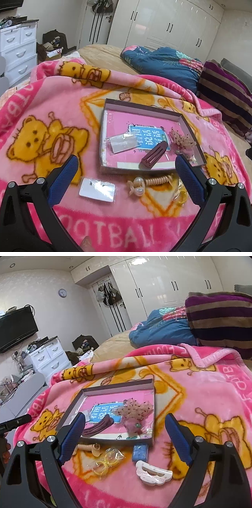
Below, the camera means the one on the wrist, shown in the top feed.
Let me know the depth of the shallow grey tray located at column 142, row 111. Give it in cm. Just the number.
41.3
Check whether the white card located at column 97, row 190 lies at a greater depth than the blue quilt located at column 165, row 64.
No.
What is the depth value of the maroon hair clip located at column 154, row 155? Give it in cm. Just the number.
29.6
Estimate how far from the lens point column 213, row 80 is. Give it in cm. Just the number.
52.4
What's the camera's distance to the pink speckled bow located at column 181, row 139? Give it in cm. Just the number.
33.4
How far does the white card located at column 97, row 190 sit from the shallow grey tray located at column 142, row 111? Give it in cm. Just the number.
29.8
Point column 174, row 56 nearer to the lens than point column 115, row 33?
Yes.
